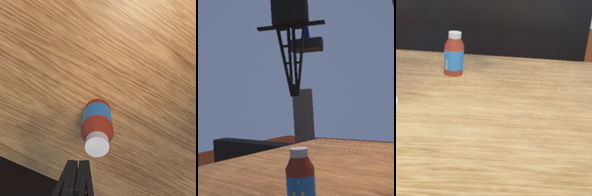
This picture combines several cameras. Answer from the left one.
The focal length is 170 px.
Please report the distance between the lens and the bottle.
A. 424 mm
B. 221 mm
B.
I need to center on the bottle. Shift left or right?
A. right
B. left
A.
